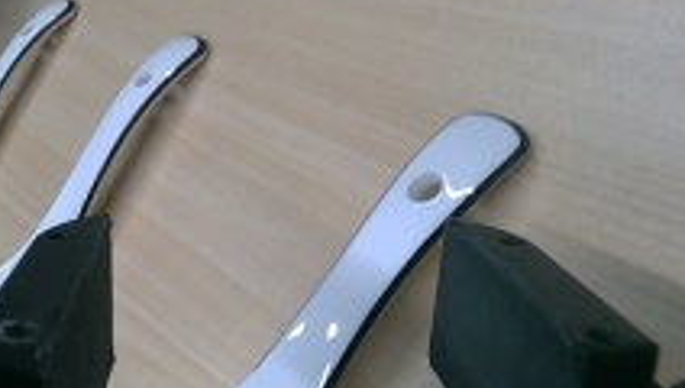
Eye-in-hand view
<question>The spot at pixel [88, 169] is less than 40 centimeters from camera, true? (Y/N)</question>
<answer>Y</answer>
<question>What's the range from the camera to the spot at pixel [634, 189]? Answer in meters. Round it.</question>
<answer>~0.12 meters</answer>
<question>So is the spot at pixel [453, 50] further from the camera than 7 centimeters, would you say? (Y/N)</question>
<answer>Y</answer>
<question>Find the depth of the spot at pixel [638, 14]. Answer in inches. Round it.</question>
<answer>~5 inches</answer>
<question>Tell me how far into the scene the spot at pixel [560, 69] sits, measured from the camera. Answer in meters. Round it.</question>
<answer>~0.14 meters</answer>
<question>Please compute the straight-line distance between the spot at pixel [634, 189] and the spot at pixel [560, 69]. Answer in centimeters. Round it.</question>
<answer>~3 centimeters</answer>
